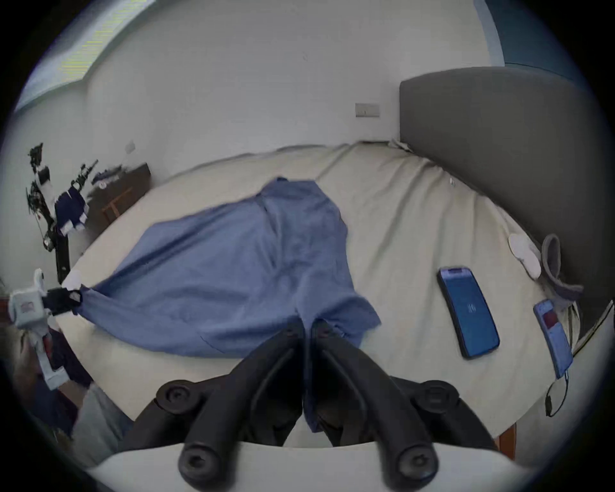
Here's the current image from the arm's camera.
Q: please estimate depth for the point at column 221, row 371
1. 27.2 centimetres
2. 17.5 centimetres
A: 2. 17.5 centimetres
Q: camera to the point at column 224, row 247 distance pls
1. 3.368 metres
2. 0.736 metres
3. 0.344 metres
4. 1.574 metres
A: 3. 0.344 metres
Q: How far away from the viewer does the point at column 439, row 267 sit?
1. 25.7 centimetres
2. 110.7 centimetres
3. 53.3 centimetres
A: 1. 25.7 centimetres
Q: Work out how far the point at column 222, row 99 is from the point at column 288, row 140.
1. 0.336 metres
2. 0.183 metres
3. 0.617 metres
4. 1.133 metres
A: 3. 0.617 metres
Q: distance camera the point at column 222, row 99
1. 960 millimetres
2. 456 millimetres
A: 1. 960 millimetres
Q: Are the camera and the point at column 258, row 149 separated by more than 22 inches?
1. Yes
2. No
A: 1. Yes
